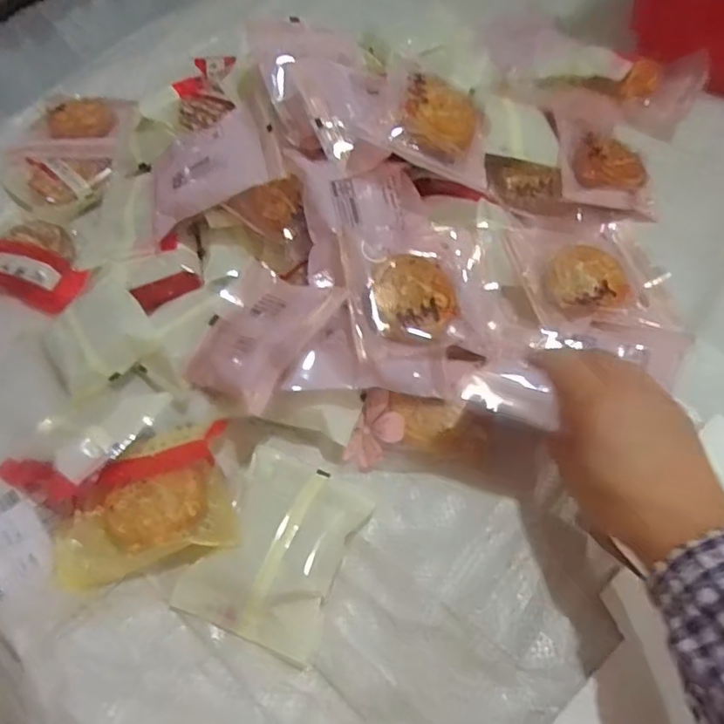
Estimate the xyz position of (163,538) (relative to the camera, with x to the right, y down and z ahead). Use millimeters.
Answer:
(-128, 114, 394)

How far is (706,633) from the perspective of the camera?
275mm

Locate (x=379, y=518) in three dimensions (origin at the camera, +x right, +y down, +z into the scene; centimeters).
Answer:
(1.2, 10.7, 41.8)

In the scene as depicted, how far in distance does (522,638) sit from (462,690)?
4.8 cm

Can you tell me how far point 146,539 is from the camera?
1.284 feet

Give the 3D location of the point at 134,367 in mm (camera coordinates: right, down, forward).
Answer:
(-183, 5, 491)

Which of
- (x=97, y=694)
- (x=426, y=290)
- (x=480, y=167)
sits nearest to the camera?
(x=97, y=694)

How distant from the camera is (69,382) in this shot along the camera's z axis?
0.478 meters

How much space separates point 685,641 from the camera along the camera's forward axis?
0.928 feet

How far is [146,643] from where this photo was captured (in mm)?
384

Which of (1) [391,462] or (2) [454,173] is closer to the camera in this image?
(1) [391,462]

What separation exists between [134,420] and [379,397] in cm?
17.4

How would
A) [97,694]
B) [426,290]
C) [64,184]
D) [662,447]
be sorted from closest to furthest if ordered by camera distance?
[662,447], [97,694], [426,290], [64,184]

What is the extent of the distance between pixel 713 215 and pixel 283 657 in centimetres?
51.6

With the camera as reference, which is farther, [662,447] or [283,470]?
[283,470]

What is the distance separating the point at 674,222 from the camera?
55.2 centimetres

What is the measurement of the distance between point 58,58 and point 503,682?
46.34 inches

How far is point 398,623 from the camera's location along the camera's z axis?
0.387 meters

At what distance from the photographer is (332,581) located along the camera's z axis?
39.4cm

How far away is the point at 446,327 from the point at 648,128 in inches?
13.45

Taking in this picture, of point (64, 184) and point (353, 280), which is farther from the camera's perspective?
point (64, 184)

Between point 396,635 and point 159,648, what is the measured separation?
14.9 centimetres

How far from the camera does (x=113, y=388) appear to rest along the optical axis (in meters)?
0.487
